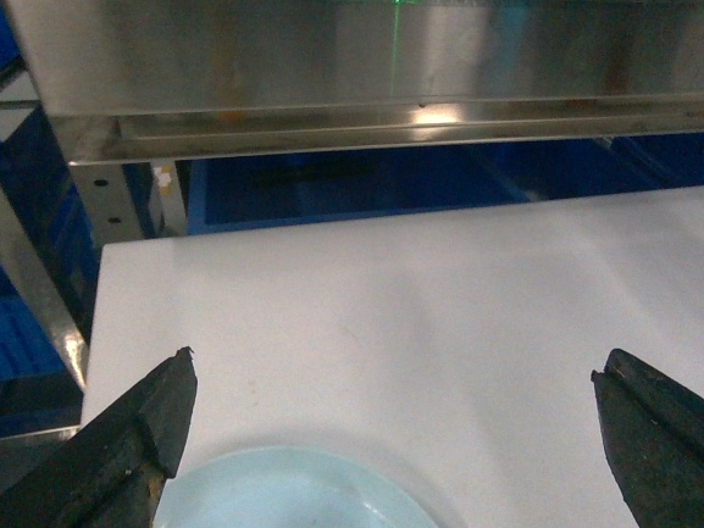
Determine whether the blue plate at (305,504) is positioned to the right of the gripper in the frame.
No
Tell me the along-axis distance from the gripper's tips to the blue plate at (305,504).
Approximately 7.7cm
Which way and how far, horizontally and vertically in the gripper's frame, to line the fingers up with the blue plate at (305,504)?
Left: 3.1cm, down: 16.1cm
